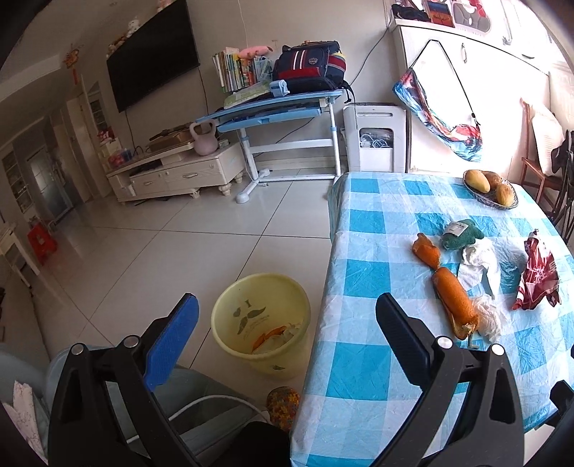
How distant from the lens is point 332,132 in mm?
1166

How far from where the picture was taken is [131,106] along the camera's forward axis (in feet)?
5.21

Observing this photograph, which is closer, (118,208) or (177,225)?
(177,225)

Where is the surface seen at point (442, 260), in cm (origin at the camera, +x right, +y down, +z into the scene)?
(20.6, 3.6, 23.6)

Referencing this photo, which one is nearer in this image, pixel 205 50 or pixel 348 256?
pixel 348 256

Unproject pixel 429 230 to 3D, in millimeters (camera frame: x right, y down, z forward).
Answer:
(220, -5, 285)

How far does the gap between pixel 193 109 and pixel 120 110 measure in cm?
103.2

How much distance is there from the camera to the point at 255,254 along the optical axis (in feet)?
3.19

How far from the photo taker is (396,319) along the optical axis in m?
0.08

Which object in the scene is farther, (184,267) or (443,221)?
(184,267)

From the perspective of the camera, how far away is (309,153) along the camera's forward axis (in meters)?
1.53

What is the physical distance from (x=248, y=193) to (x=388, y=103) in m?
1.08

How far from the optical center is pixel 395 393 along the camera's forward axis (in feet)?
0.45

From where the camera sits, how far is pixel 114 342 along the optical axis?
26.40 inches

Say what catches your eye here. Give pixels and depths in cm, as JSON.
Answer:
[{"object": "checked table", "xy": [365, 359], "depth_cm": 17.1}]

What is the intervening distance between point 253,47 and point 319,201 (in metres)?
1.12

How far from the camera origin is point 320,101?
0.86 metres

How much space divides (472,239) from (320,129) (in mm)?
1343
